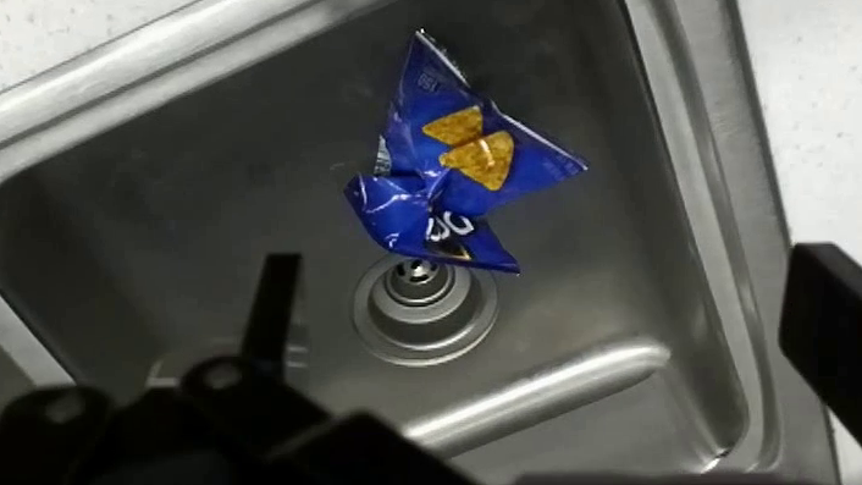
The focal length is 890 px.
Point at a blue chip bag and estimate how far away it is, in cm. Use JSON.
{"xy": [463, 158], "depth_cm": 54.3}
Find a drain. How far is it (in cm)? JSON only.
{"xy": [425, 304], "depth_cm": 70.8}
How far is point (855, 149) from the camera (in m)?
0.490
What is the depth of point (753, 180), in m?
0.487
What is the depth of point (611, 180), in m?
0.633
